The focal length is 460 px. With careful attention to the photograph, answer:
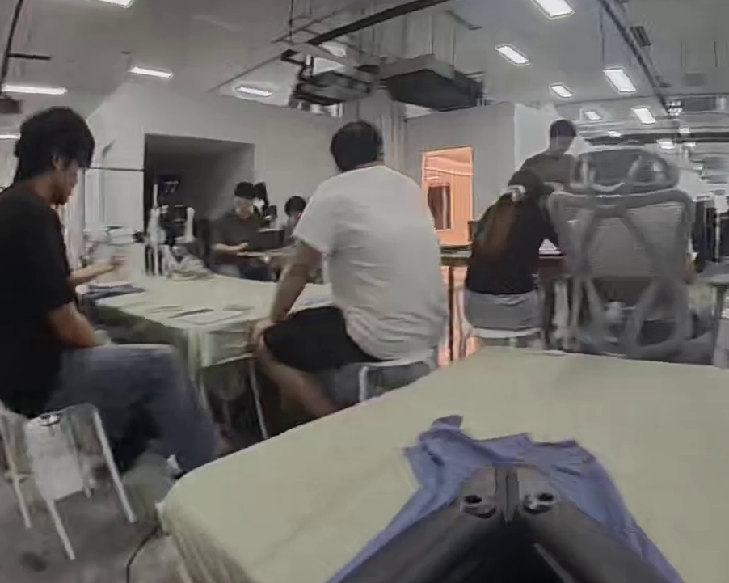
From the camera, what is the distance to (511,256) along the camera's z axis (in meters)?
1.798

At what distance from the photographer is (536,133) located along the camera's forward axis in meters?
6.978

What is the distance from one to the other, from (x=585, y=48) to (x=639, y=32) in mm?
1034

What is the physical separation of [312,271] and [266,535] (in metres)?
1.124

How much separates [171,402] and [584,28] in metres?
7.722

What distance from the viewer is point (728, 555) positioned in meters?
0.378

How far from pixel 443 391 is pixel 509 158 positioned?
638.1 cm

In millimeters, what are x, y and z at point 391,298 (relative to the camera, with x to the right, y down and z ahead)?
(88, 24, 1523)

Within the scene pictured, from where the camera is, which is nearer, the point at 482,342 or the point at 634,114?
the point at 482,342

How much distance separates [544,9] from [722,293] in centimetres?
427.4

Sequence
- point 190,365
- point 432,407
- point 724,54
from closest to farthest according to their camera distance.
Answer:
point 432,407 → point 190,365 → point 724,54

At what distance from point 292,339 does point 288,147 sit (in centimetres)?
652.4

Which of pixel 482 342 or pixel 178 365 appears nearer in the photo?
pixel 178 365

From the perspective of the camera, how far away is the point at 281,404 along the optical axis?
6.021 feet

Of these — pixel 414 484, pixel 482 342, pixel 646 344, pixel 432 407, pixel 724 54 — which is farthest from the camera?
pixel 724 54

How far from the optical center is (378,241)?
1.506 m

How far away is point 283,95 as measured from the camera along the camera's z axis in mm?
7676

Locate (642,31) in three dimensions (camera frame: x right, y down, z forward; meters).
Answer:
(4.473, -4.558, 5.993)

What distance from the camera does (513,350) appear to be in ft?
4.742

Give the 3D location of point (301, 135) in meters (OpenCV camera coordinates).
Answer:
(-1.178, -2.624, 7.681)

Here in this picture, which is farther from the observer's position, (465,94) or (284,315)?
(465,94)

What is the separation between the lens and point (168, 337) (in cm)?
164.8

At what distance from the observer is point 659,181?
1.154m
